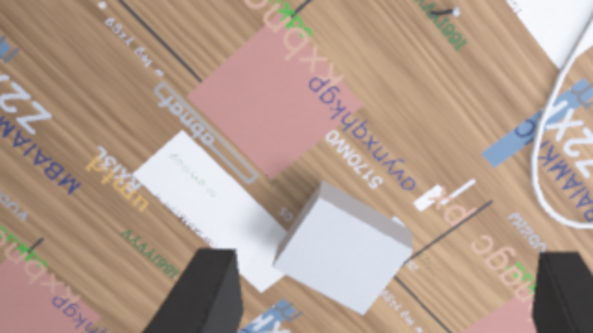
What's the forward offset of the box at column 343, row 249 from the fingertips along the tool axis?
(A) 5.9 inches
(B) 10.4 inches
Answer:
B
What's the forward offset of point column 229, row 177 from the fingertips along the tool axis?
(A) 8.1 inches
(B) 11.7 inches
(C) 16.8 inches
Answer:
B
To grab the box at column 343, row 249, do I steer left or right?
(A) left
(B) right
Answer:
A
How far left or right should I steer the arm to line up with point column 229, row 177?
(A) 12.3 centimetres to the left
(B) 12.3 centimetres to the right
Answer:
A
